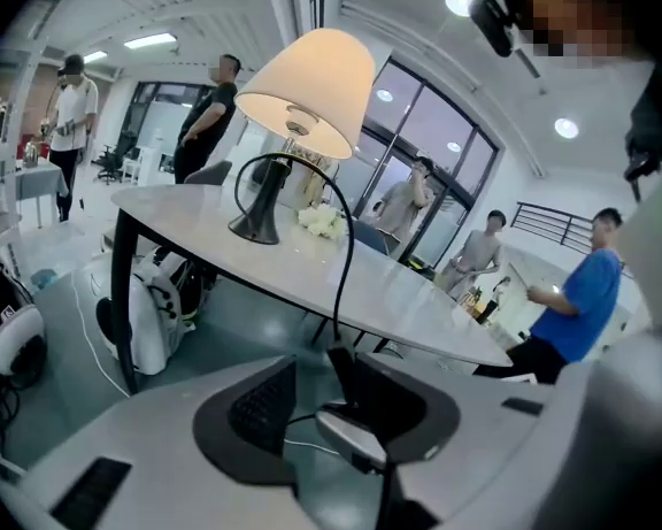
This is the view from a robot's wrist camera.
<question>Tell me how far into the scene the spot at <181, 332> sits, measured from the camera.</question>
<answer>57.1 cm</answer>
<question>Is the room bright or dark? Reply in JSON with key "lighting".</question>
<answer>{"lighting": "bright"}</answer>
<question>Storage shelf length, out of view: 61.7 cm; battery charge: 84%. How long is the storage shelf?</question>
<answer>61.7 cm</answer>
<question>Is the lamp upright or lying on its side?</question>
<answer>The lamp is upright.</answer>
<question>What is the distance between the camera and the spot at <271, 237>?</question>
<answer>29.3 cm</answer>
<question>how far apart the pale table @ <414, 305> and the spot at <181, 332></question>
<answer>88.2 cm</answer>
<question>If I'm looking through this camera, how far away is the pale table @ <414, 305>?</question>
<answer>37.5 cm</answer>
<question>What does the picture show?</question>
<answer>A wide-angle view of a bright indoor space with a lamp on a pale table, a gripper in the foreground and several people standing around.</answer>
